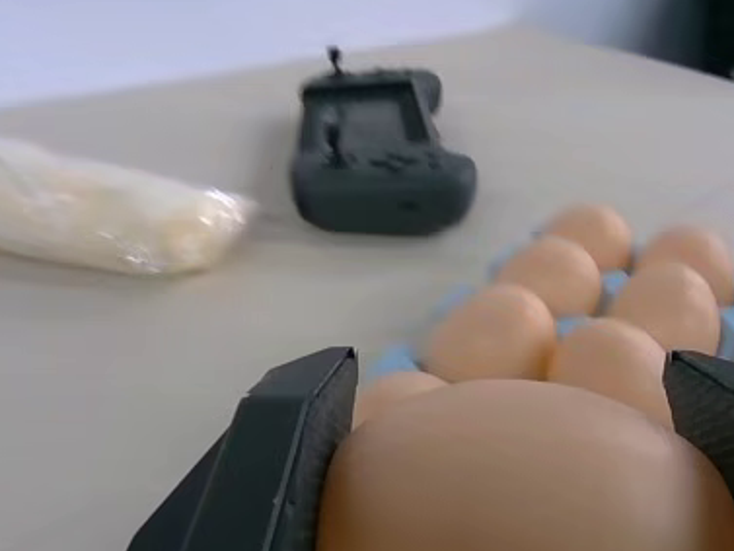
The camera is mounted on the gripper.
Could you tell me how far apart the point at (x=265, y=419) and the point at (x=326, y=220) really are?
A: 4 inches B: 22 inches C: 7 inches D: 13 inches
D
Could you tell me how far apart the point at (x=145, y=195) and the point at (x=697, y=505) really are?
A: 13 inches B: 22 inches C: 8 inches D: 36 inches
A
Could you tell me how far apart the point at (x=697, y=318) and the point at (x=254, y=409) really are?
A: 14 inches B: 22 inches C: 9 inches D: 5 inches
C
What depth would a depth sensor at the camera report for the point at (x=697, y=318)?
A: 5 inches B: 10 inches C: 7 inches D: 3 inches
B
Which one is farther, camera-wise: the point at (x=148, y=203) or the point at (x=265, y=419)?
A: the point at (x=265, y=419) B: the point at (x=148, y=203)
B
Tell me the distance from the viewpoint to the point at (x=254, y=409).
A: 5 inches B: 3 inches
B
